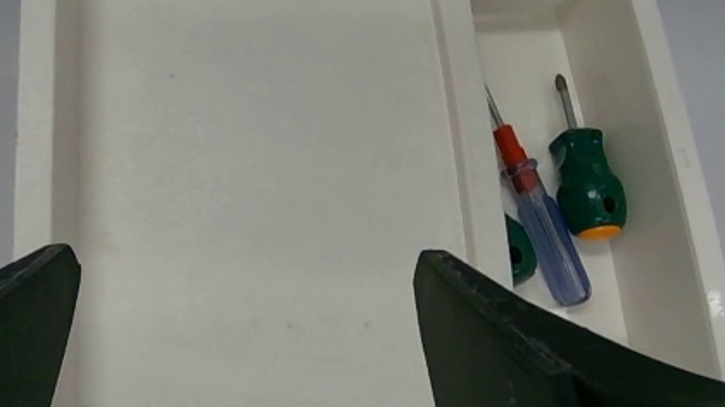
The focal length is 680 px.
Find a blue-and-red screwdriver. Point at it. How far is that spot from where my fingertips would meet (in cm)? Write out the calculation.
Where the fingertips would meet: at (244, 261), depth ≈ 14.9 cm
Blue-and-red screwdriver: at (539, 212), depth ≈ 35.6 cm
Forward = object depth - fingertip depth = 35.6 - 14.9 = 20.7 cm
Right of the fingertips ≈ 14.9 cm
Down from the fingertips ≈ -0.2 cm
Distance = √(forward² + right² + down²) = √(20.7² + 14.9² + (-0.2)²) = 25.5 cm
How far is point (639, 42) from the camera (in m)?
0.333
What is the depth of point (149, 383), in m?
0.271
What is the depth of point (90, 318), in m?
0.276
